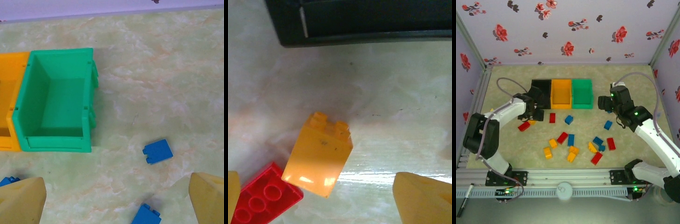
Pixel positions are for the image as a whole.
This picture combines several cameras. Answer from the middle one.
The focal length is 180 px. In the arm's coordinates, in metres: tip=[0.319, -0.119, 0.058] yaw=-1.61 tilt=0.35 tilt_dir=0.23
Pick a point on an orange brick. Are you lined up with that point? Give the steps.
Orange brick: at (317, 161)
Going straight down, the gripper lands at: (318, 158)
Gap right in the picture ≈ 0.000 m
Gap up in the picture ≈ -0.002 m
Picture right, in the arm's axes = (cos(yaw), sin(yaw)) = (cos(-1.61), sin(-1.61)) = (-0.039, -0.999)
Picture up, in the arm's axes = (-sin(yaw), cos(yaw)) = (0.999, -0.039)
Move = gap right * picture right + gap up * picture up = 0.000 * (-0.039, -0.999) + (-0.002) * (0.999, -0.039) = (-0.002, 0.000) m
New position = tip + move = (0.319, -0.119) + (-0.002, 0.000) = (0.317, -0.119) m
Distance to move = sqrt((-0.002)^2 + 0.000^2) = 0.002 m
Lined up (within 0.02 m)? 0.002 < 0.02, so yes
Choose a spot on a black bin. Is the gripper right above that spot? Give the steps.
Black bin: at (365, 23)
Going straight down, the gripper lands at: (318, 158)
Gap right in the picture ≈ 0.023 m
Gap up in the picture ≈ 0.072 m
Picture right, in the arm's axes = (cos(yaw), sin(yaw)) = (cos(-1.61), sin(-1.61)) = (-0.039, -0.999)
Picture up, in the arm's axes = (-sin(yaw), cos(yaw)) = (0.999, -0.039)
Move = gap right * picture right + gap up * picture up = 0.023 * (-0.039, -0.999) + 0.072 * (0.999, -0.039) = (0.071, -0.026) m
New position = tip + move = (0.319, -0.119) + (0.071, -0.026) = (0.390, -0.145) m
Distance to move = sqrt(0.071^2 + (-0.026)^2) = 0.076 m
Lined up (within 0.02 m)? 0.076 >= 0.02, so no
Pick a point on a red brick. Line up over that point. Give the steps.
Red brick: at (265, 198)
Going straight down, the gripper lands at: (318, 158)
Gap right in the picture ≈ -0.039 m
Gap up in the picture ≈ -0.039 m
Picture right, in the arm's axes = (cos(yaw), sin(yaw)) = (cos(-1.61), sin(-1.61)) = (-0.039, -0.999)
Picture up, in the arm's axes = (-sin(yaw), cos(yaw)) = (0.999, -0.039)
Move = gap right * picture right + gap up * picture up = -0.039 * (-0.039, -0.999) + (-0.039) * (0.999, -0.039) = (-0.037, 0.040) m
New position = tip + move = (0.319, -0.119) + (-0.037, 0.040) = (0.282, -0.079) m
Distance to move = sqrt((-0.037)^2 + 0.040^2) = 0.054 m
Lined up to begin with (within 0.02 m)? 0.054 >= 0.02, so no
